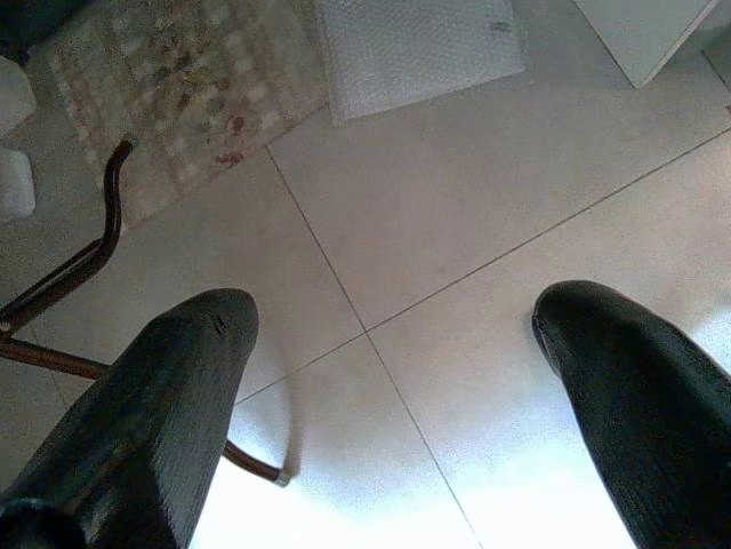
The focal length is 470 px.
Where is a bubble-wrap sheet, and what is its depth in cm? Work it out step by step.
Location: (394, 52)
Edge pixels: (327, 62), (518, 34)
Span in pixels = √((518 − 327)² + (62 − 34)²) = 193 px
Real span ≈ 25.9 cm
Depth = focal length × real span ÷ span in pixels = 470 × 25.9 ÷ 193 = 63.1 cm
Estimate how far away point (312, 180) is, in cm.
66.7
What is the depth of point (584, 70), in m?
0.58
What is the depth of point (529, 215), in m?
0.59
